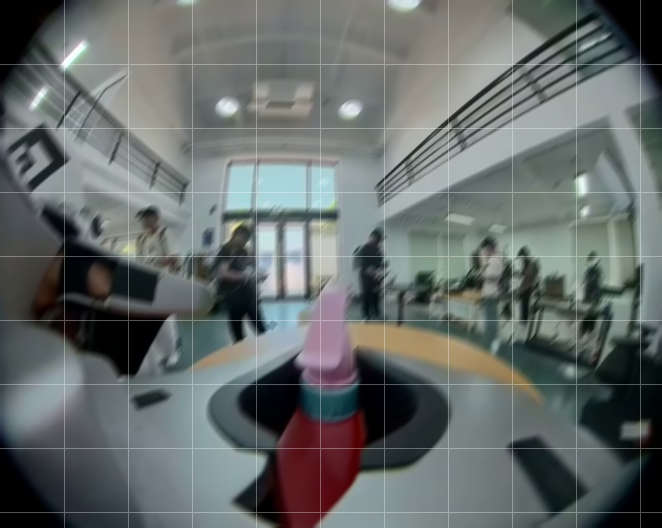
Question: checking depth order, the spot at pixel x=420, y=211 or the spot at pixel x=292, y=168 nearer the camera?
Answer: the spot at pixel x=420, y=211

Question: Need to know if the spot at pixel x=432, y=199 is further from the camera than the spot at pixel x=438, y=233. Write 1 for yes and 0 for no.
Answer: 0

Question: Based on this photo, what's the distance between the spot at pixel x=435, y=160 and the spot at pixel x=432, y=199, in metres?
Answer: 0.72 m

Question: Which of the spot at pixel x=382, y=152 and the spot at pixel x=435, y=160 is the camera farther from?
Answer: the spot at pixel x=382, y=152

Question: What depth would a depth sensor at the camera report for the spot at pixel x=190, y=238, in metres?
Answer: 3.50 m

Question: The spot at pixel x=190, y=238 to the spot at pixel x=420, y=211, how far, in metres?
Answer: 5.87 m

